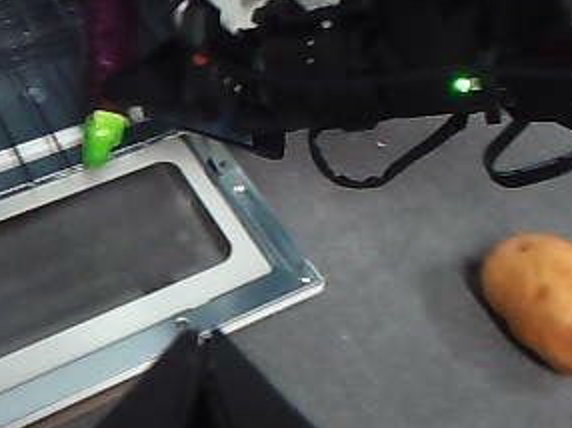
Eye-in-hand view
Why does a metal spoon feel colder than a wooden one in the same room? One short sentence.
Metal conducts heat away from your hand faster than wood does.
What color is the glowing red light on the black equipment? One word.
Green
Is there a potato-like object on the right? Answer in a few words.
Yes, a brownish-orange one.
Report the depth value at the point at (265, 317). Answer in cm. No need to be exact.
50 centimeters
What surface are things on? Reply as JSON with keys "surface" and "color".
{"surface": "flat tabletop or floor", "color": "gray"}
